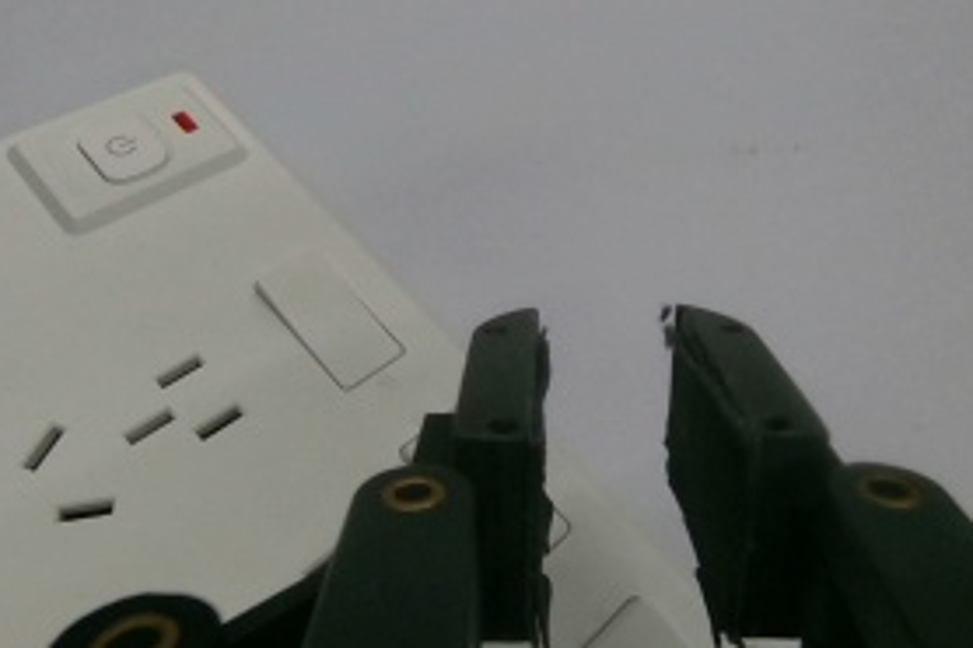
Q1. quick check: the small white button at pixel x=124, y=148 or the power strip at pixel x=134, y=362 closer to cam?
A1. the power strip

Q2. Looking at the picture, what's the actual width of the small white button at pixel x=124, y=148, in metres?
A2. around 0.013 metres

